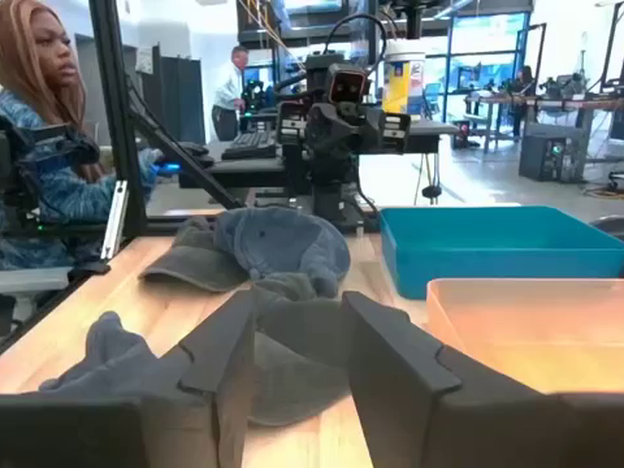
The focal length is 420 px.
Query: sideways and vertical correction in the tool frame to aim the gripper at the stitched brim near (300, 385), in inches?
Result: 0.8 inches right; 6.8 inches down
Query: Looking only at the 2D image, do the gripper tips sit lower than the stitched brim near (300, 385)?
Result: no
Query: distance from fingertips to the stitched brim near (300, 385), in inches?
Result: around 9.6 inches
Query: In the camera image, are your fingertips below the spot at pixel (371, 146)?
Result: yes
